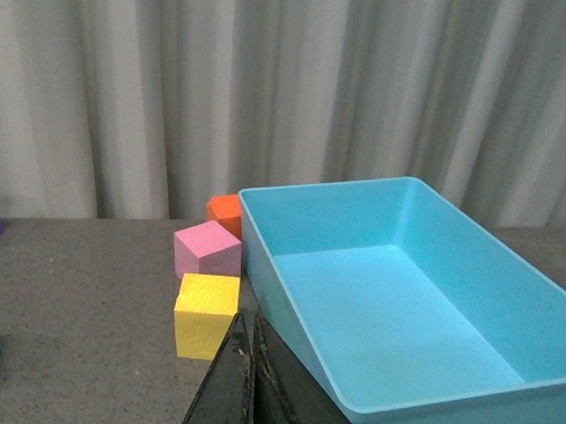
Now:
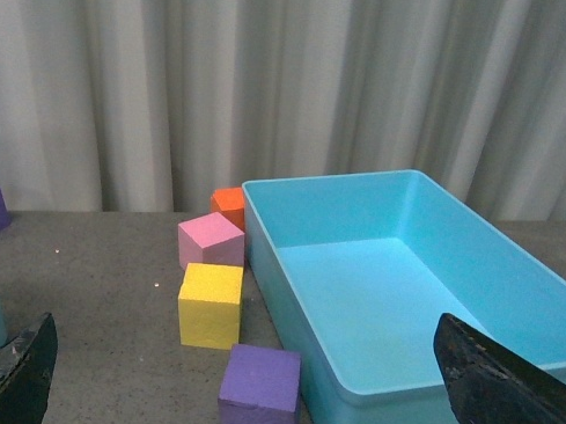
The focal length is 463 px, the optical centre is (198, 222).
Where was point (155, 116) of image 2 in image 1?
[150, 122]
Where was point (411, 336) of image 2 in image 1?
[410, 346]
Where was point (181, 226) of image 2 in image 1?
[177, 235]
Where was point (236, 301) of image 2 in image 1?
[233, 313]
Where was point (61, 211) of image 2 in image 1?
[55, 218]
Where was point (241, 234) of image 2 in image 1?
[237, 243]
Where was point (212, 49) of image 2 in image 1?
[208, 54]
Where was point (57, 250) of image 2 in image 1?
[51, 259]
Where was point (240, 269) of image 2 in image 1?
[236, 279]
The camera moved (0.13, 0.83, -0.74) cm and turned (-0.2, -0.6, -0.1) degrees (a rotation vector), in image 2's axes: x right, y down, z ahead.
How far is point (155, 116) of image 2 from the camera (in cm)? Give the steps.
Match in image 1: (150, 122)
Lens distortion: small
Corrected for the turn = (150, 122) rotated by (0.2, 0.6, 0.1) degrees = (155, 120)
Disparity in y = 120 - 116 = 4 px, too small to triangulate
Depth by eye ≈ 64.2 cm
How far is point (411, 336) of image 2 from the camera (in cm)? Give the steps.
Match in image 1: (410, 346)
Lens distortion: small
Corrected for the turn = (410, 346) rotated by (0.2, 0.6, 0.1) degrees = (415, 345)
Disparity in y = 345 - 336 = 9 px, too small to triangulate
Depth by eye ≈ 47.4 cm
